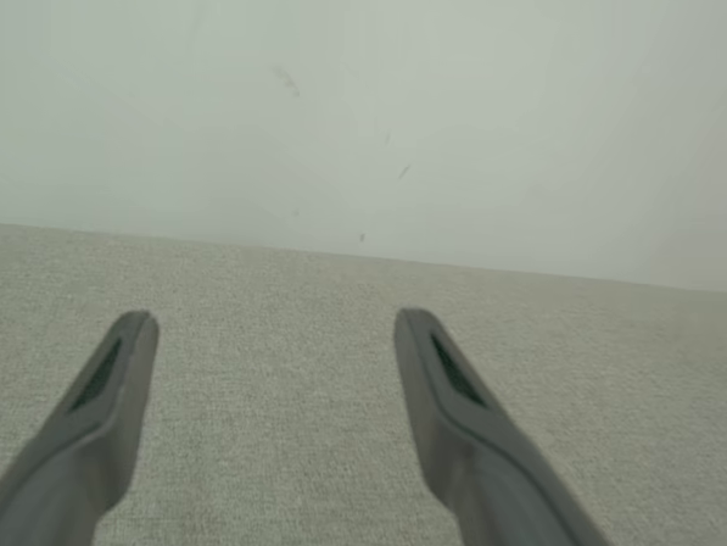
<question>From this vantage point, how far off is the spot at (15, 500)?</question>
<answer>Roughly 6.3 cm</answer>
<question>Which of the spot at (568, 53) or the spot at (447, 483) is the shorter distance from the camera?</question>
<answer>The spot at (447, 483)</answer>
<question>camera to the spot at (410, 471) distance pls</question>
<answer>Roughly 25.6 cm</answer>
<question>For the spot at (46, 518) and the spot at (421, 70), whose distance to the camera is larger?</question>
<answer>The spot at (421, 70)</answer>
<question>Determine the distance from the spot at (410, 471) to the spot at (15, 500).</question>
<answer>Roughly 20.9 cm</answer>
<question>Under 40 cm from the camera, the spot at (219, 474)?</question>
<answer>Yes</answer>
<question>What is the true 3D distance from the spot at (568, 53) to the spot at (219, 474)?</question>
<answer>Roughly 65.4 cm</answer>
